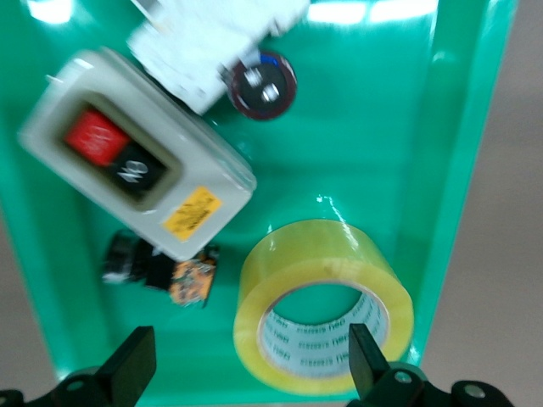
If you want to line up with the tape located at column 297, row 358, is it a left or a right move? Right, that's it.
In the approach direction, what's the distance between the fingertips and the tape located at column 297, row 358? The tape located at column 297, row 358 is 6.2 centimetres ahead.
